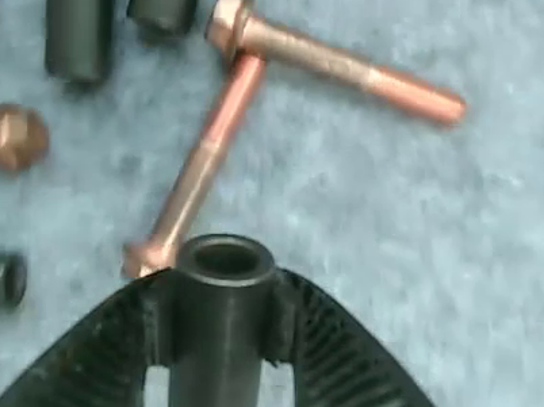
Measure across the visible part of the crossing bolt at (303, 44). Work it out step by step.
Real size ≈ 6.1 cm
Edges: (211, 17), (426, 82)
Size in the image = sqrt((426 - 211)^2 + (82 - 17)^2) = 225 px
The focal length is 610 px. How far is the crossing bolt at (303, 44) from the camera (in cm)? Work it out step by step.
Depth = focal length * real size / size in the image = 610 * 6.1 / 225 = 16.5 cm
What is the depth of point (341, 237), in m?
0.181
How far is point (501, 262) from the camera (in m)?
0.180
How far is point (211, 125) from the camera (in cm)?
17.1
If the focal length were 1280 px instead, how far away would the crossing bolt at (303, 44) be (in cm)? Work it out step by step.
Depth = focal length * real size / size in the image = 1280 * 6.1 / 225 = 34.7 cm
